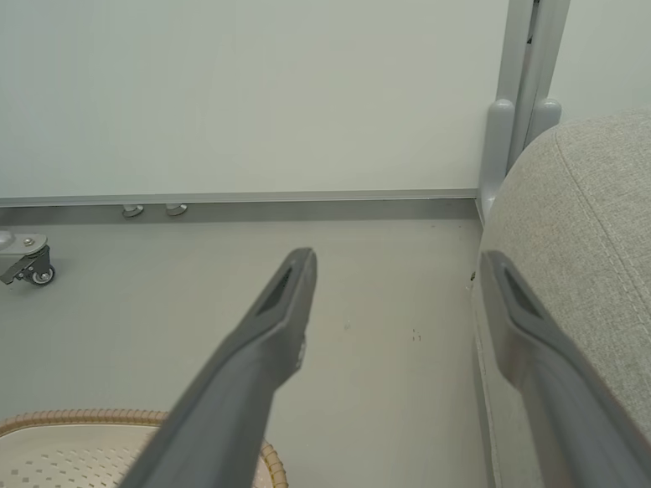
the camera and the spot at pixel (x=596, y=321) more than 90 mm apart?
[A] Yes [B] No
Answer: [A]
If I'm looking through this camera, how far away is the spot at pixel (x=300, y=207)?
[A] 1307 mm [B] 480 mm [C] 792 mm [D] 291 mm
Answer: [C]
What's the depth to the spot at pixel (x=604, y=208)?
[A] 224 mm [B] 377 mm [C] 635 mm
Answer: [A]
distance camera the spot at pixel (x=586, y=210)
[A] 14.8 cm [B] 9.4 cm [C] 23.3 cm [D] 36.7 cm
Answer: [C]
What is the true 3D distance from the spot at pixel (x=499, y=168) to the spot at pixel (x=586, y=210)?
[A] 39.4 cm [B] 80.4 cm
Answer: [A]
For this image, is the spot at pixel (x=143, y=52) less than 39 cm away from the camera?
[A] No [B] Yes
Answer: [A]
